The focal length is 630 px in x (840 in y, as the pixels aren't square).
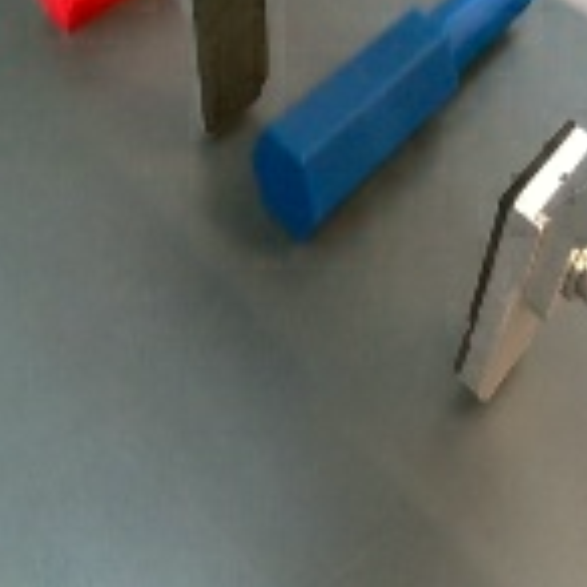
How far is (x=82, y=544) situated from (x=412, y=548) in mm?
62

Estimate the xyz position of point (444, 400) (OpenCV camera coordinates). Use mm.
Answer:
(32, 17, 133)

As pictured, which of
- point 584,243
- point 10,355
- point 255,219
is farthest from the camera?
point 255,219

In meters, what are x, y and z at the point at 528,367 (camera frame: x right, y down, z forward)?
(0.052, 0.012, 0.138)

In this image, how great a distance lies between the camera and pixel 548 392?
13.5 cm

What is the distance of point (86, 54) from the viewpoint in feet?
0.62

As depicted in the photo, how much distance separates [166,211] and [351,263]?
0.05 metres

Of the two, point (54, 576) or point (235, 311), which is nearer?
point (54, 576)

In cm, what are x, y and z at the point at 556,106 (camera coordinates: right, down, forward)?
(7.6, -4.1, 18.2)

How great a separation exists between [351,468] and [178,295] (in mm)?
50

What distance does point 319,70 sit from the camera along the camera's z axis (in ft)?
0.61

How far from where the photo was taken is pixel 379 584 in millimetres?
114

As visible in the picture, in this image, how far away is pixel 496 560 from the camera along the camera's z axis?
0.382ft

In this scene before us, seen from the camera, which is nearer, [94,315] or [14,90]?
[94,315]

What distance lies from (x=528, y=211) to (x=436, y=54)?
6.7 cm

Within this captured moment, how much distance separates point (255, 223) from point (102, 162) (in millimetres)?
43

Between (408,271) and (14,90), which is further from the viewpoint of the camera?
(14,90)

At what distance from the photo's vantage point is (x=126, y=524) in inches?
4.66

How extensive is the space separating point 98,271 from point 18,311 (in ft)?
0.06

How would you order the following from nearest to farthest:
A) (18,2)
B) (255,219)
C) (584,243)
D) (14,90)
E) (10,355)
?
1. (584,243)
2. (10,355)
3. (255,219)
4. (14,90)
5. (18,2)

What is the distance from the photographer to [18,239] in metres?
0.15

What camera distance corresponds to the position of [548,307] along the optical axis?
114mm

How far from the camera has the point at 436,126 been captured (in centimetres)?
17.6
